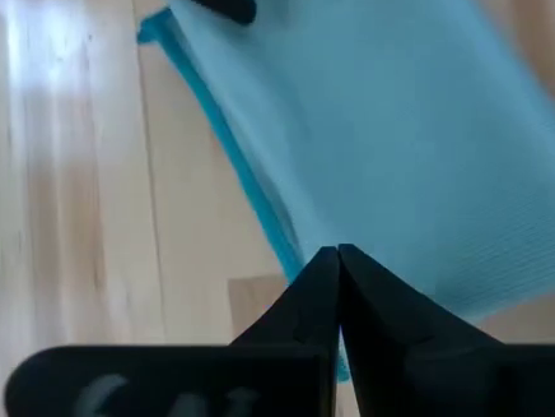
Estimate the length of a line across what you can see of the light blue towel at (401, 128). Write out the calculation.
Physical span: about 10.1 cm
Edge pixels: (265, 228), (510, 49)
Span in pixels = sqrt((510 - 265)^2 + (228 - 49)^2) = 303 px
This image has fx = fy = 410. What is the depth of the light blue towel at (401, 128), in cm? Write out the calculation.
Depth = focal length * physical span / span in pixels = 410 * 10.1 / 303 = 13.7 cm
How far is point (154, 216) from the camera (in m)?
0.202
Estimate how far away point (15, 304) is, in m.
0.274
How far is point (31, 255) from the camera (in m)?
0.265
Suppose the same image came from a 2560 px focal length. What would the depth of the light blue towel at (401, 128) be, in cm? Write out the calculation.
Depth = focal length * physical span / span in pixels = 2560 * 10.1 / 303 = 85.3 cm
